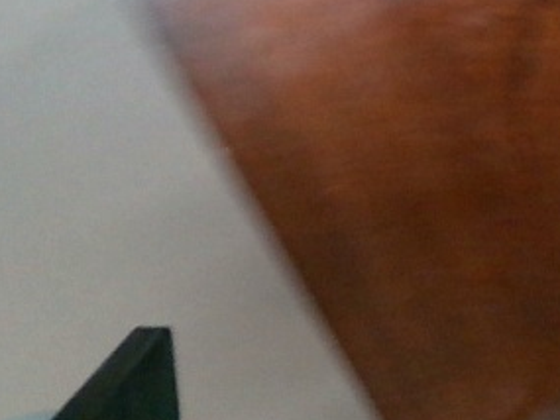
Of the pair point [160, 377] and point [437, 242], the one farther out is point [437, 242].
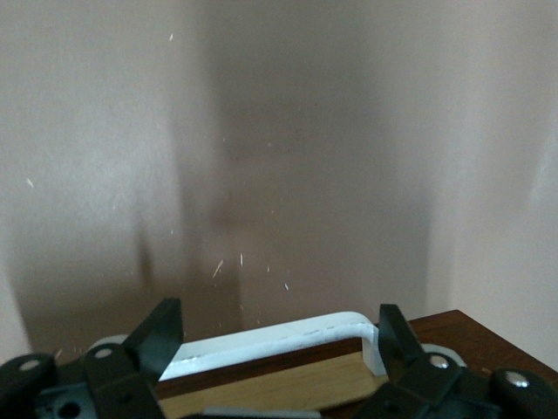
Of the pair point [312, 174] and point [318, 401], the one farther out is point [312, 174].
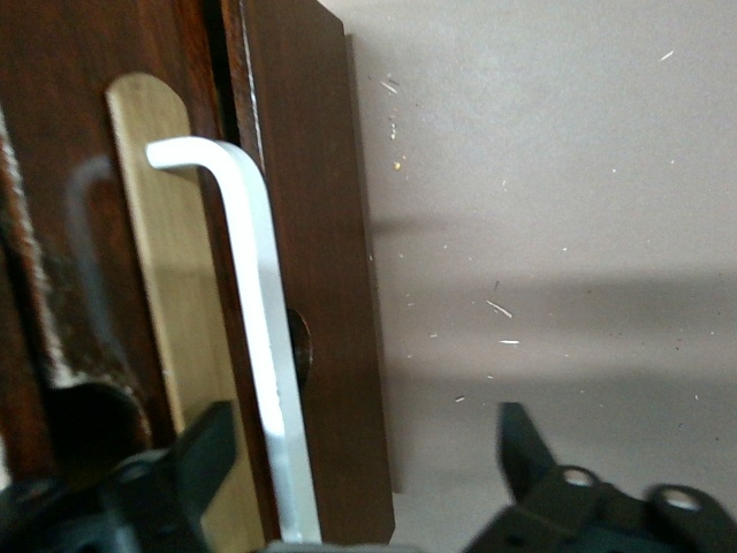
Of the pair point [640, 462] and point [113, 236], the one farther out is point [640, 462].
